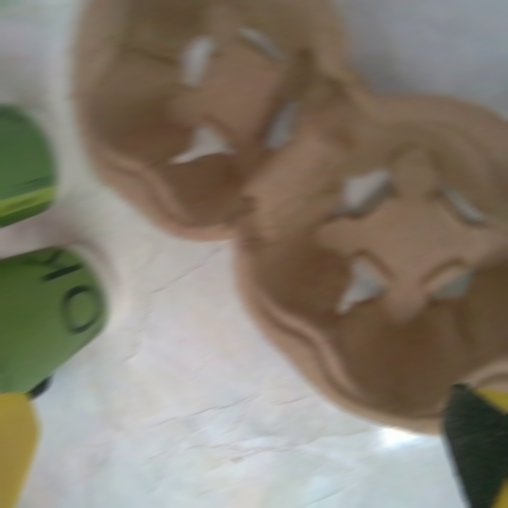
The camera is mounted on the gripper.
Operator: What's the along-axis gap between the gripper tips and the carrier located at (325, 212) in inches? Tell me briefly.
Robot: The carrier located at (325, 212): 4 in.
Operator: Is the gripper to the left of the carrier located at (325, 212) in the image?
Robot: yep
